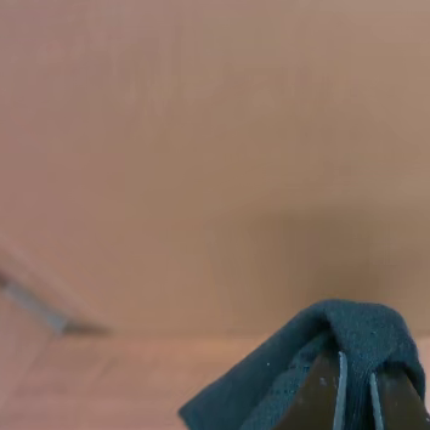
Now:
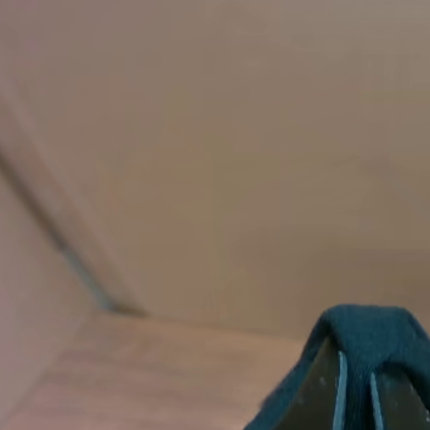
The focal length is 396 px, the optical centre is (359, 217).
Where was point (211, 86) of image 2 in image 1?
[82, 50]
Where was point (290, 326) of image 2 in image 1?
[267, 323]
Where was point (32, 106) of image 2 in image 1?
out of view
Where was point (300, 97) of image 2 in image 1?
[199, 49]
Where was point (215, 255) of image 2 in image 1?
[161, 260]
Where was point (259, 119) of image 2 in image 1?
[157, 87]
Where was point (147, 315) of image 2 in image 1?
[110, 332]
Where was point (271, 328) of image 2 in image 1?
[247, 328]
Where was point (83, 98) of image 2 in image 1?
out of view
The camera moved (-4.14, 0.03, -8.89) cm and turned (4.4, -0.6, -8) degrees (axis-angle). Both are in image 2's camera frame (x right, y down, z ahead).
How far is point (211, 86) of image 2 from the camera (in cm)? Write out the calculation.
Match in image 1: (82, 50)
Lens distortion: too large to triangulate
Estimated depth ≈ 40.2 cm
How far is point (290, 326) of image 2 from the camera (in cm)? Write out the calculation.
Match in image 1: (267, 323)
Lens distortion: small
Without the rotation = (267, 323) rotated by (-4.4, 0.6, 8) degrees = (253, 342)
Parallax in x = 253 - 290 = -37 px
Pixels from centre = 253 - 359 = -106 px
Depth = (focal length × move right - pixels from centre × move ahead) / parallax = (396 × (-4.14) - (-106) × (-8.89)) / (-37) = (-1639.44 - 942.34) / (-37) = -2581.78 / (-37) = 69.8 cm
